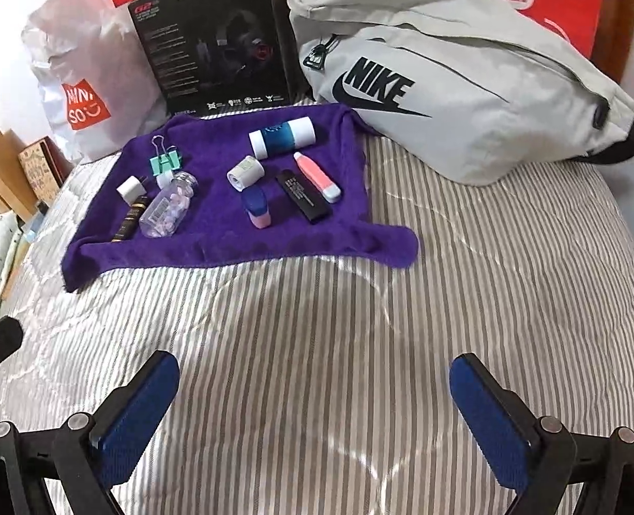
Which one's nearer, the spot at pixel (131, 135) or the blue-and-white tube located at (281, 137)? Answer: the blue-and-white tube located at (281, 137)
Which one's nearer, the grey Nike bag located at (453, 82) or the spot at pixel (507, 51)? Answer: the spot at pixel (507, 51)
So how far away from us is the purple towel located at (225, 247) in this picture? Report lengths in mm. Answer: around 275mm
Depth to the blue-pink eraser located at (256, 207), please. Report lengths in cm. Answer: around 28.5cm
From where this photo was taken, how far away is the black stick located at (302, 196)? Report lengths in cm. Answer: around 31.5cm
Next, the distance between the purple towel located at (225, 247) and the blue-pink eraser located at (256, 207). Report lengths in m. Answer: around 0.046m
